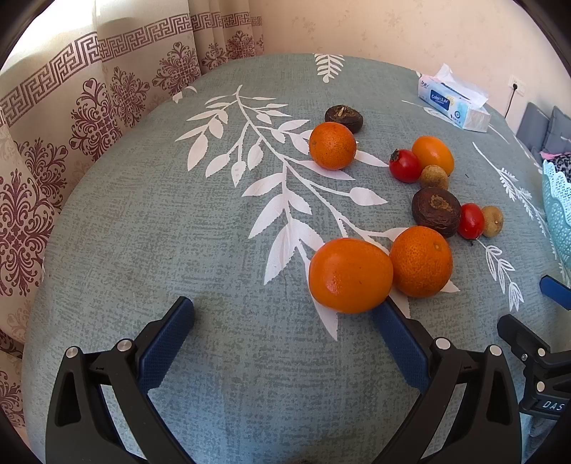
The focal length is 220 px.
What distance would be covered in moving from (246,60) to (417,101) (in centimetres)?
35.9

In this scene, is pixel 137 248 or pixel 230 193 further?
pixel 230 193

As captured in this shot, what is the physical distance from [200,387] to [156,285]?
0.065 m

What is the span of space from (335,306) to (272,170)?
0.385 ft

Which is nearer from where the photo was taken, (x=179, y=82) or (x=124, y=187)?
(x=124, y=187)

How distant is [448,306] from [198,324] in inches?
5.76

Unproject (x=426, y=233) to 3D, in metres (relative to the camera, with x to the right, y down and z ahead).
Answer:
(0.076, -0.001, 0.099)

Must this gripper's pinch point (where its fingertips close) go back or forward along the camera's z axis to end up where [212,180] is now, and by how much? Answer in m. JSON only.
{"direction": "forward", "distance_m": 0.034}

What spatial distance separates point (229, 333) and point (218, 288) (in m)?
0.027

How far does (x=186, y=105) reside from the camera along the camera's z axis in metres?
0.252

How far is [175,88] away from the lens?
0.359 meters

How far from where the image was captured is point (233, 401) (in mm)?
80

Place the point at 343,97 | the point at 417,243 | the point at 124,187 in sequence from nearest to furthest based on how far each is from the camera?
the point at 417,243 < the point at 124,187 < the point at 343,97

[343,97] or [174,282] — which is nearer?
[174,282]

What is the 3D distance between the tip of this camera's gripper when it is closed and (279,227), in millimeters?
41

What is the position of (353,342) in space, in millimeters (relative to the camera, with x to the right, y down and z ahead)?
(35, 53, 97)

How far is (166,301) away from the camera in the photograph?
0.357ft

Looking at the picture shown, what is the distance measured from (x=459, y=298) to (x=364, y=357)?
0.076 metres

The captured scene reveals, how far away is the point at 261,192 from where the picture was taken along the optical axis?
0.156 metres

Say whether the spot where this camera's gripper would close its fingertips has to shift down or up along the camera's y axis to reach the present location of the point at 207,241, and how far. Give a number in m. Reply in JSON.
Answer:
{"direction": "up", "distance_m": 0.031}

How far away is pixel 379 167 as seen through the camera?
0.172m

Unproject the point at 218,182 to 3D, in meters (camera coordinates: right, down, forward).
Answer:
(-0.050, -0.042, 0.163)

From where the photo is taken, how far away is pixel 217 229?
0.139m

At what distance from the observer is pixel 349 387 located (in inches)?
3.25

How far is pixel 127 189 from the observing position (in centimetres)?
15.3

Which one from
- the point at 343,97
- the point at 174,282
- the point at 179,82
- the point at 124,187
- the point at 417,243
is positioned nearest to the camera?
the point at 417,243

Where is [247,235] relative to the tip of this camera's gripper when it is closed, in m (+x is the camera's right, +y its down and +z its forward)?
(-0.022, -0.035, 0.005)
